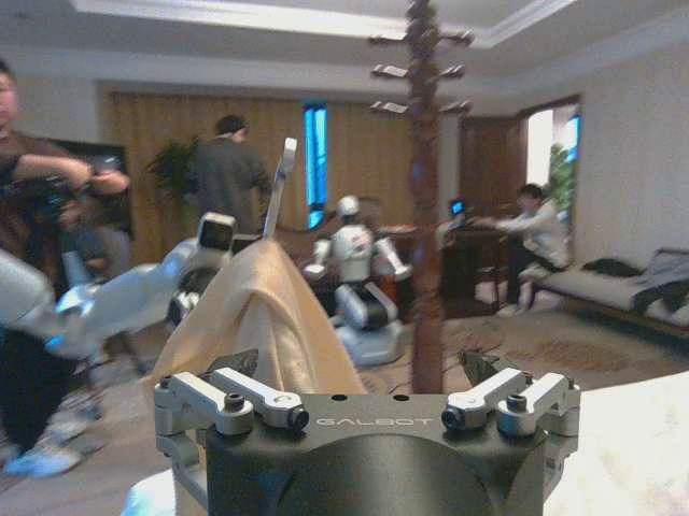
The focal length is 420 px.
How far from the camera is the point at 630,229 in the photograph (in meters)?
3.771

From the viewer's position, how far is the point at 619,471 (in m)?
0.778

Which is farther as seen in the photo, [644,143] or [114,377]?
[644,143]

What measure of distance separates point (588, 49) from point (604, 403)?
13.792ft

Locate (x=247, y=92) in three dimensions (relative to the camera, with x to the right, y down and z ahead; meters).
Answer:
(-0.963, -1.758, 4.369)

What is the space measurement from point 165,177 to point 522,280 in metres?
3.798

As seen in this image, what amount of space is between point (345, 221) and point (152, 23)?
86.32 inches

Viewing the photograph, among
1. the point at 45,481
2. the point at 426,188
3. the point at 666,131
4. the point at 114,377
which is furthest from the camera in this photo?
the point at 666,131

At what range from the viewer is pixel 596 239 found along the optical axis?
4110mm

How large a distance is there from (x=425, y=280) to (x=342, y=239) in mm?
1876

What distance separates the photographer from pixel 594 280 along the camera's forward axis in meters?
3.410

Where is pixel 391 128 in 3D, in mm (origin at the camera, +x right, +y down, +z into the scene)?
(658, -1687, 5330)

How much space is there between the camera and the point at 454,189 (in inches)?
199.90

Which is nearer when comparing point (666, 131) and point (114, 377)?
point (114, 377)

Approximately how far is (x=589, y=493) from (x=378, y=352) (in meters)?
2.079

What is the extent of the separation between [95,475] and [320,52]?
371.4 cm

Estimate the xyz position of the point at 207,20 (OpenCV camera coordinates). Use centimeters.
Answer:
(-102.3, -186.4, 322.6)

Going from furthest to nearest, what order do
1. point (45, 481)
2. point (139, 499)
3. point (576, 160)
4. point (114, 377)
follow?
point (576, 160) → point (114, 377) → point (45, 481) → point (139, 499)

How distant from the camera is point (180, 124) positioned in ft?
15.065

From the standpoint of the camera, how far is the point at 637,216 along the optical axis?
12.129 ft

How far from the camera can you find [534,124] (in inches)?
192.77

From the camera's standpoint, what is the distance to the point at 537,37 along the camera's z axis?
365.3 centimetres

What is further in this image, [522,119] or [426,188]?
[522,119]
